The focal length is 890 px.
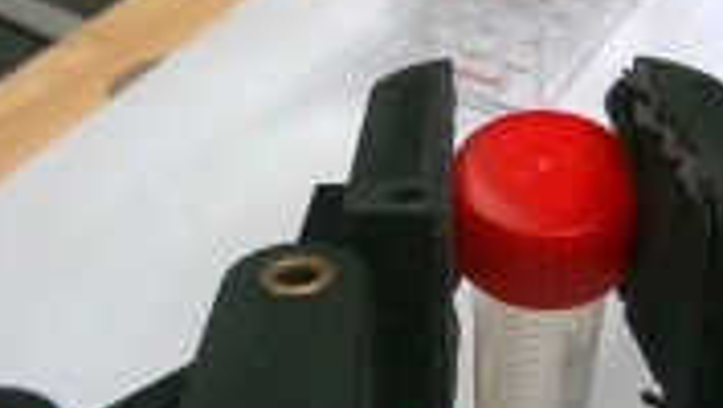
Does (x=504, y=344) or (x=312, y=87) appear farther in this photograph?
(x=312, y=87)

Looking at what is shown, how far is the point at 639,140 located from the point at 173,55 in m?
0.434

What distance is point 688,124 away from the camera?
81 mm

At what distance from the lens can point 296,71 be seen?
47.0cm

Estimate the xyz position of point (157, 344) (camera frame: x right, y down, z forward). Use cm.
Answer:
(-7.6, 5.2, 35.4)

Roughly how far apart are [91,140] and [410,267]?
397mm

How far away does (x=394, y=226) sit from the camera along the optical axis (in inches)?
2.96

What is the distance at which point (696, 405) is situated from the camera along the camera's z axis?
0.259 ft

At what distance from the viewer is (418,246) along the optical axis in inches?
2.97

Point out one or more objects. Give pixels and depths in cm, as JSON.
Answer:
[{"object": "red-capped tube", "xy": [541, 332], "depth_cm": 8.9}]

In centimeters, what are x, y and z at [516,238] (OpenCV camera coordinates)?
(1.4, 0.3, 8.1)

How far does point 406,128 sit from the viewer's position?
0.289ft

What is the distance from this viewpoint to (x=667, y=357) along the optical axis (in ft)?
0.269

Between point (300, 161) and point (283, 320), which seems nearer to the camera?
point (283, 320)

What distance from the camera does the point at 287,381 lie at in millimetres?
61

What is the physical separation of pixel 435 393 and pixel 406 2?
1.461 feet

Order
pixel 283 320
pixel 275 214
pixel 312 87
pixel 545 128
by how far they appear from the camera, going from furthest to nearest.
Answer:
pixel 312 87 > pixel 275 214 > pixel 545 128 > pixel 283 320

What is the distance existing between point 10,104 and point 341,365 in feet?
1.628
